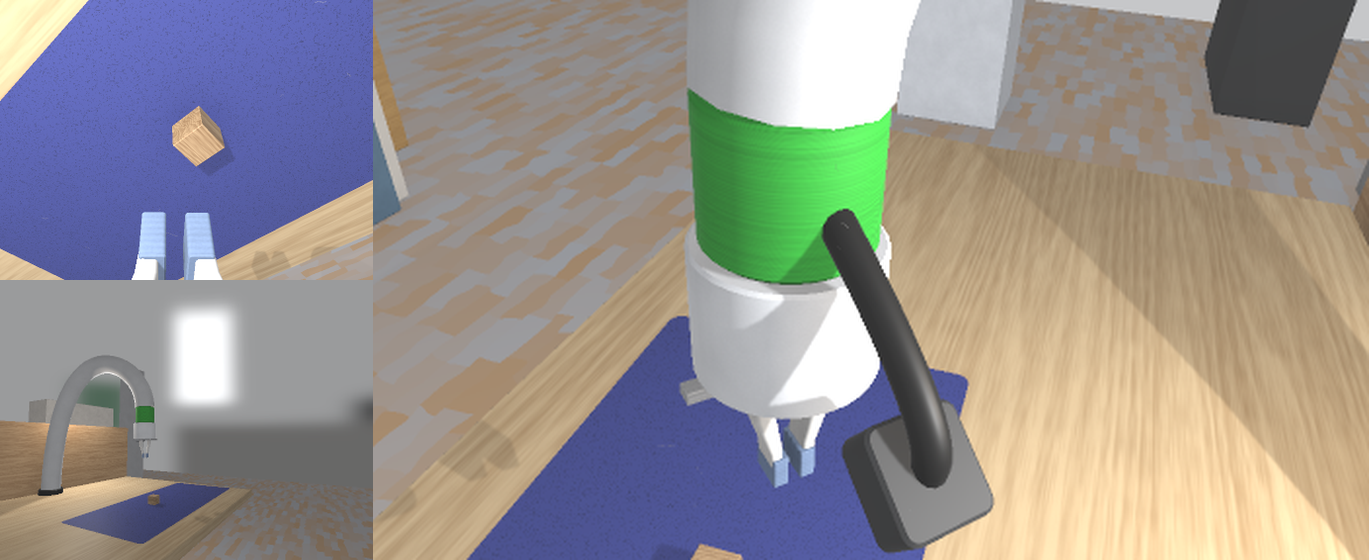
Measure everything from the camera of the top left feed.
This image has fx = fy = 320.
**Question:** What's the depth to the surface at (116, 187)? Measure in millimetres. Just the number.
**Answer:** 295

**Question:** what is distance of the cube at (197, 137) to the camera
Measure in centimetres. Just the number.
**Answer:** 23.4

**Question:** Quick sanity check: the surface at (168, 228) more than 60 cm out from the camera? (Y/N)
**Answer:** N.

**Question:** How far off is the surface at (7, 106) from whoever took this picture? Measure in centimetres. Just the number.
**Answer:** 24.1

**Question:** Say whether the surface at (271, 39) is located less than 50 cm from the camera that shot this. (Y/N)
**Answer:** Y.

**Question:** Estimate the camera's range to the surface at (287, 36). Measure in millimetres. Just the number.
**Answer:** 226

